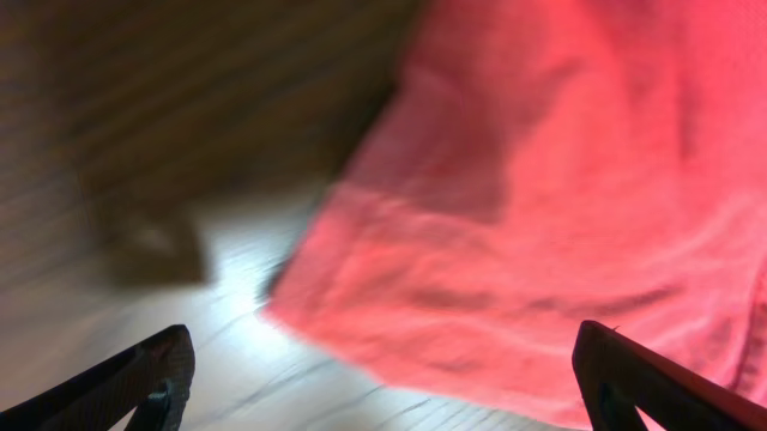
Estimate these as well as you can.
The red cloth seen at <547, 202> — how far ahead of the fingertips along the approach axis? 4.9 centimetres
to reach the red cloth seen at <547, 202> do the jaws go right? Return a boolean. true
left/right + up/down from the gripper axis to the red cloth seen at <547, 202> right 5.6 centimetres; up 2.0 centimetres
